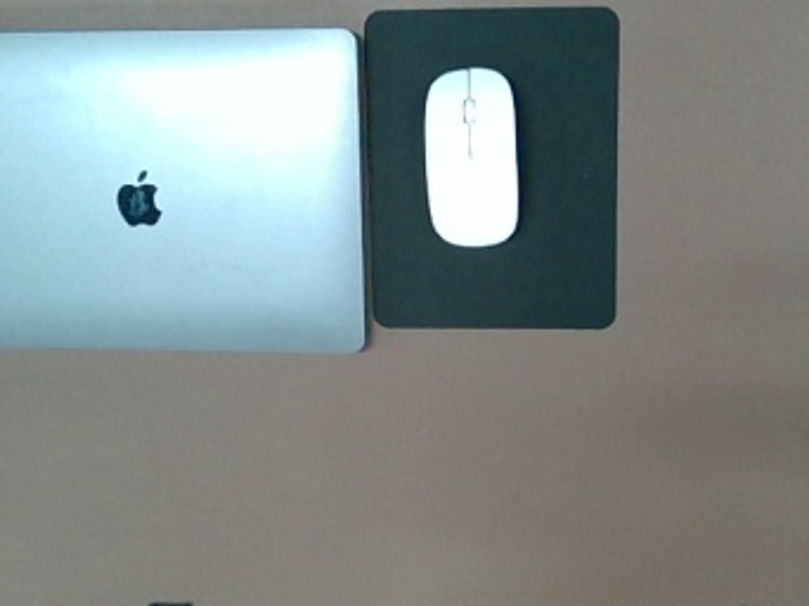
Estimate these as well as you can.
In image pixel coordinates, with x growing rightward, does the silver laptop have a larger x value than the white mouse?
no

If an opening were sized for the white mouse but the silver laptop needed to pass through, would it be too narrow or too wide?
too narrow

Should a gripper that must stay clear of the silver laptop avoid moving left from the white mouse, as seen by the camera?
yes

